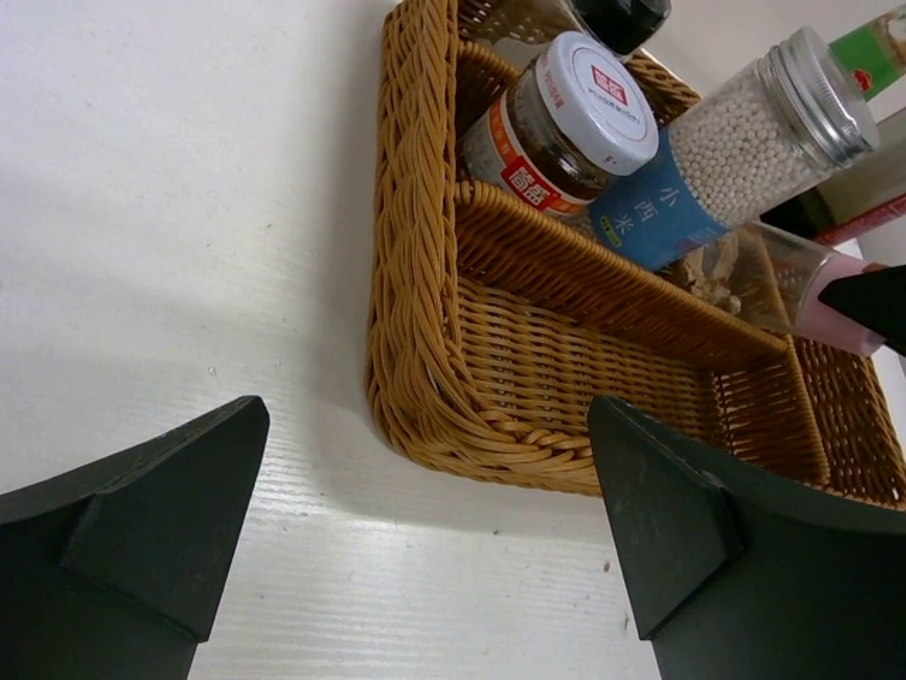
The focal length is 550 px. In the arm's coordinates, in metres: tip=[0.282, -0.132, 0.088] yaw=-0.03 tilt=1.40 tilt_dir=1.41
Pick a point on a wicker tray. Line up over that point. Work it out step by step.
Wicker tray: pixel (425, 284)
Going straight down, the gripper lands at: (310, 470)
Offset right in the image: about 0.008 m
Offset up in the image: about 0.051 m
Image right, in the arm's axes = (cos(yaw), sin(yaw)) = (cos(-0.03), sin(-0.03)) = (1.000, -0.030)
Image up, in the arm's axes = (-sin(yaw), cos(yaw)) = (0.030, 1.000)
Move = offset right * image right + offset up * image up = 0.008 * (1.000, -0.030) + 0.051 * (0.030, 1.000) = (0.010, 0.051) m
Target = tip + move = (0.282, -0.132) + (0.010, 0.051) = (0.292, -0.081) m
Distance to move = sqrt(0.010^2 + 0.051^2) = 0.052 m
Lined up before moving (within 0.02 m)? 0.052 >= 0.02, so no
